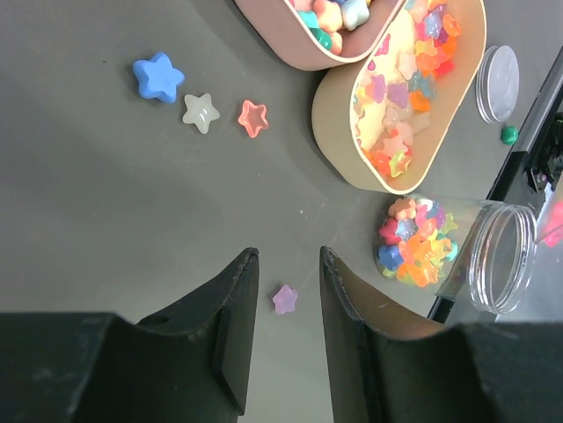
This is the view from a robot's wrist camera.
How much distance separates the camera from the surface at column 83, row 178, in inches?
Roughly 6.5 inches
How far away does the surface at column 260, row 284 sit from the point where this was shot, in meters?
Roughly 0.237 meters
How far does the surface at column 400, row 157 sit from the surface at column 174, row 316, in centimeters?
Roughly 23.3 centimeters
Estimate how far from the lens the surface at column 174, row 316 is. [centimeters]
Roughly 7.6 centimeters
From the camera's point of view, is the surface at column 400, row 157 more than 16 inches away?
No
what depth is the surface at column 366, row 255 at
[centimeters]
Roughly 30.2 centimeters
